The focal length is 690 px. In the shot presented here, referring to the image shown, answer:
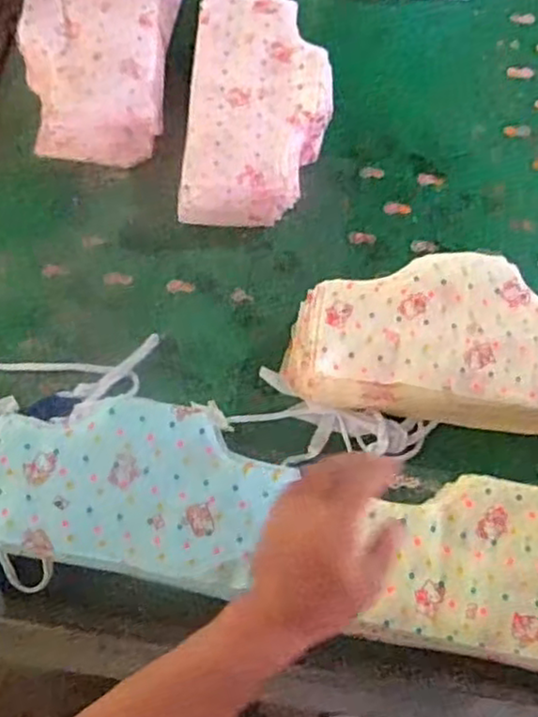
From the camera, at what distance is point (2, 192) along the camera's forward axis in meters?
0.936

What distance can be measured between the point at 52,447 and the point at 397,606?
1.178ft

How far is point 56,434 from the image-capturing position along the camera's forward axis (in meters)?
0.666

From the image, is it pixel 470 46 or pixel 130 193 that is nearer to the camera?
pixel 130 193

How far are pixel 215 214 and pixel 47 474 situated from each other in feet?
1.268

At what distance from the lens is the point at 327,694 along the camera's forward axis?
63.7cm

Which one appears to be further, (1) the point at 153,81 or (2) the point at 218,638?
(1) the point at 153,81

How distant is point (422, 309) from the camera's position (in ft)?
2.437

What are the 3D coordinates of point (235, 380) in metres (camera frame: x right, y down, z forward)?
(-0.039, 0.027, 0.786)

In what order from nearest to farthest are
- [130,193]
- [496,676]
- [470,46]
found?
[496,676] < [130,193] < [470,46]

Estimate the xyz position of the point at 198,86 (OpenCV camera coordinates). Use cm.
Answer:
(-8.8, -32.9, 91.8)

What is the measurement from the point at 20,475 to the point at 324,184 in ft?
1.736

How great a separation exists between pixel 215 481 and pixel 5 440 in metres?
0.207

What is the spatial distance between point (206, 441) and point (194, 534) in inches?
3.58

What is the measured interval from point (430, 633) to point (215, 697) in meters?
0.226

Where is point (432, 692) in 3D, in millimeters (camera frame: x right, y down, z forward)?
(165, 336, 654)

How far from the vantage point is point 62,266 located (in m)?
0.862

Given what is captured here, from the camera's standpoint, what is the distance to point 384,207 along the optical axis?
919 millimetres

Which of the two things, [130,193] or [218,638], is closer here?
[218,638]

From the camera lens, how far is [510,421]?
71.8 centimetres

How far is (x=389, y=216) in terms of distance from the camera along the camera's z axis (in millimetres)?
919

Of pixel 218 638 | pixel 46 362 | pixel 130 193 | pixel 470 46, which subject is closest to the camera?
pixel 218 638

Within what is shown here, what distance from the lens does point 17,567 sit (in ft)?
2.193
